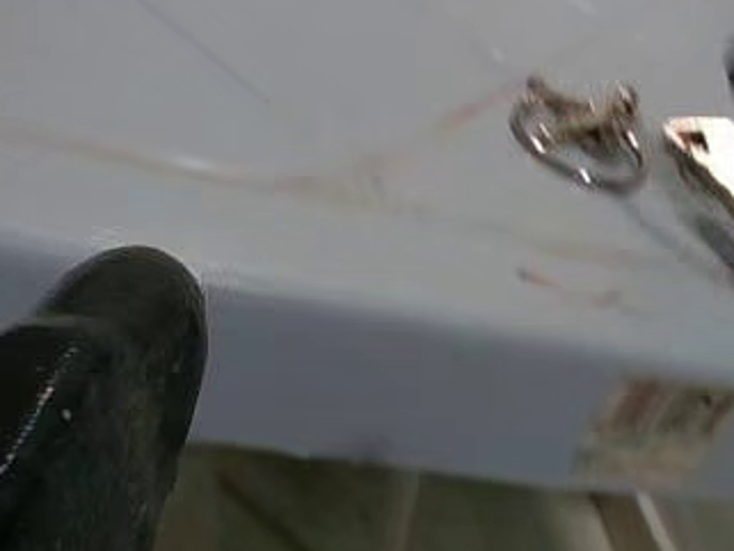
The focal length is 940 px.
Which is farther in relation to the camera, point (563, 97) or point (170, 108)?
point (563, 97)

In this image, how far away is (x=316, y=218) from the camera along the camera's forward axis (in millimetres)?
189

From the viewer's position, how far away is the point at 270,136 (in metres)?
0.21

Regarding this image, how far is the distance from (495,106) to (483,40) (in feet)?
0.17

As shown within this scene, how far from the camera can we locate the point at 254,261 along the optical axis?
0.560ft

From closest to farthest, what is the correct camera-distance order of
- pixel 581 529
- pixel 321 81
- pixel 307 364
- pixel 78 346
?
pixel 78 346
pixel 307 364
pixel 321 81
pixel 581 529

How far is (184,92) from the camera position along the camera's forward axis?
8.29 inches

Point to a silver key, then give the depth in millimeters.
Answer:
(732, 174), 271 millimeters

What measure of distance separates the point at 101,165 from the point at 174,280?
0.09 m

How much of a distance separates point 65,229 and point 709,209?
0.595 ft

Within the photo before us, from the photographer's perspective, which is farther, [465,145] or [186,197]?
[465,145]

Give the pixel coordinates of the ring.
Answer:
[581, 126]

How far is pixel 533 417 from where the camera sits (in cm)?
19.5

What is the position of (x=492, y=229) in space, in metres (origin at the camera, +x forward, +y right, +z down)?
(0.210, 0.029, -0.011)

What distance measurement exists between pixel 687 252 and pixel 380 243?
93 mm

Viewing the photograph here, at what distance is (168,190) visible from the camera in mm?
178

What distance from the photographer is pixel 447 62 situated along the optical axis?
27.9 cm

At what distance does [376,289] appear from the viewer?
0.18 meters

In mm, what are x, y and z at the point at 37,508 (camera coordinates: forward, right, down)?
(63, -22, 16)
